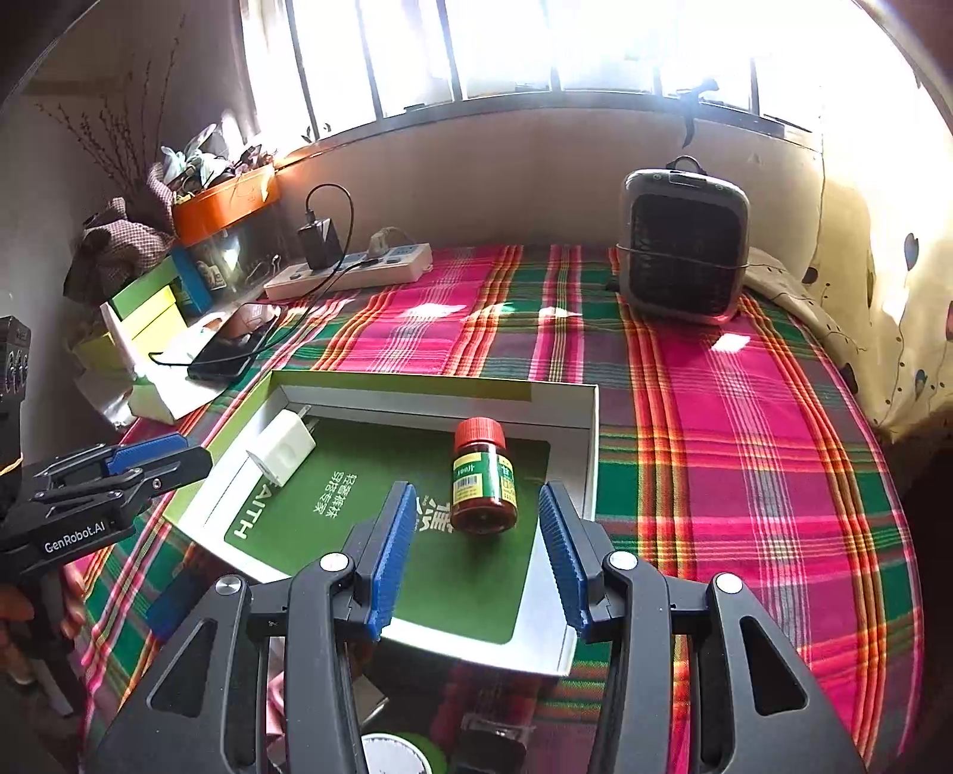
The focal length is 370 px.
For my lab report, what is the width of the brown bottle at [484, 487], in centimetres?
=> Around 2.8 centimetres.
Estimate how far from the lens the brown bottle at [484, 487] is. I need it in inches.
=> Around 6.4 inches.
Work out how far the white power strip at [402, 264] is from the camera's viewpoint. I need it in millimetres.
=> Around 418 millimetres.
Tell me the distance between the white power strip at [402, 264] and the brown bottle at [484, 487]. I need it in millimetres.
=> Around 339 millimetres.
